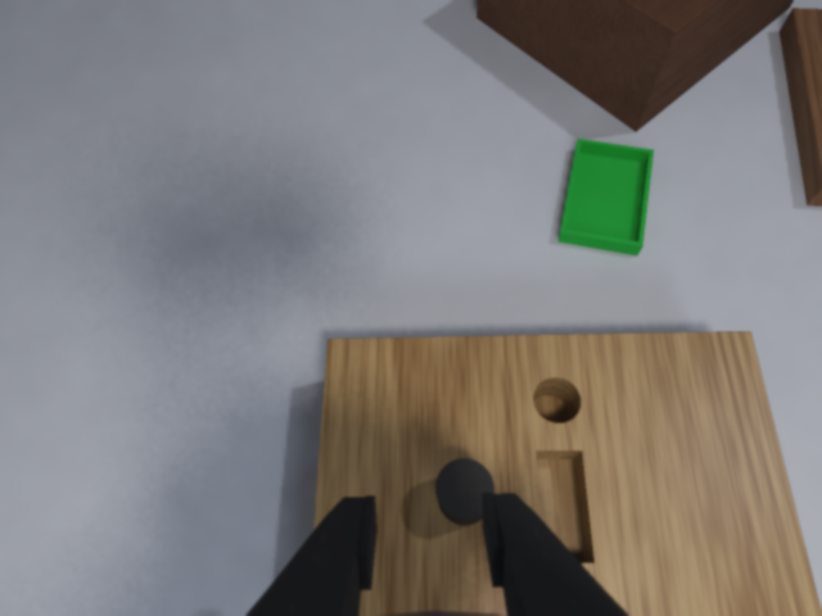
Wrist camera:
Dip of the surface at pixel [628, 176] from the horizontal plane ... 0°
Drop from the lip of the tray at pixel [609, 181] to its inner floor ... 0.008 m
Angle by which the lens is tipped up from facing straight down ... 25°
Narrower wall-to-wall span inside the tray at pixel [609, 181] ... 0.039 m
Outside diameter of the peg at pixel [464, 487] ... 0.021 m
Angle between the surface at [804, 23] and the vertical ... 90°
